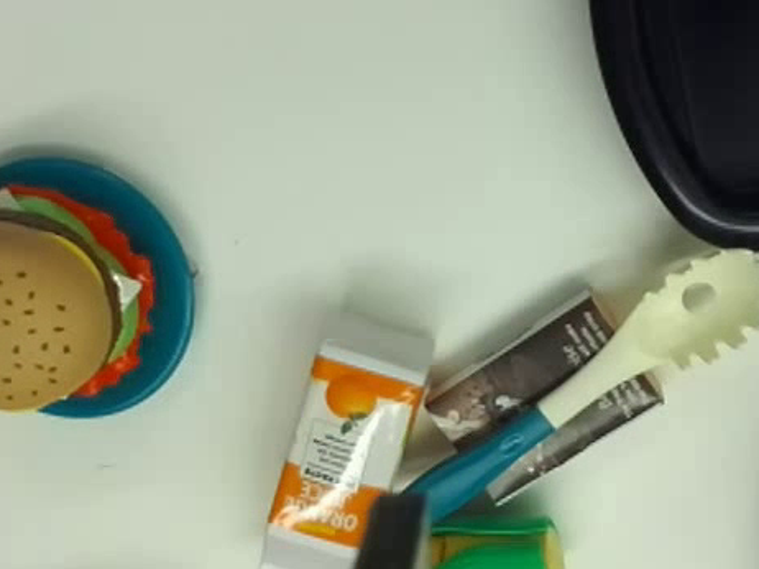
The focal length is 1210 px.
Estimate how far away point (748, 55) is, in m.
0.417
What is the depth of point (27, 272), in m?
0.388
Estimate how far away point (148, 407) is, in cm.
46.9
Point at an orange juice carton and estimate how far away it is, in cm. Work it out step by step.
Location: (347, 438)
Endpoints: (292, 438), (397, 468)
Apparent span = √((397 − 292)² + (468 − 438)²) = 109 px
True span ≈ 3.8 cm
Distance = focal length × true span ÷ apparent span = 1210 × 3.8 ÷ 109 = 42.2 cm
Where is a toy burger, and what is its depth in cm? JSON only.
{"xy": [46, 285], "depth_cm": 39.0}
